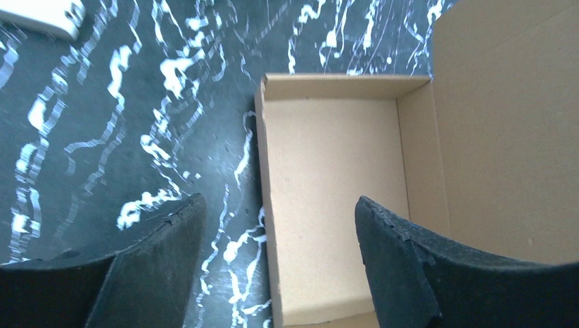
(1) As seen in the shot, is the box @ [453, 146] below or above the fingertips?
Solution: above
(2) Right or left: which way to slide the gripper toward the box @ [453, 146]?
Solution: right
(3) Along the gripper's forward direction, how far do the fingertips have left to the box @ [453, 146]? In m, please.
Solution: 0.114
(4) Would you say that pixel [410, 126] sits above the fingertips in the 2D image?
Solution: yes
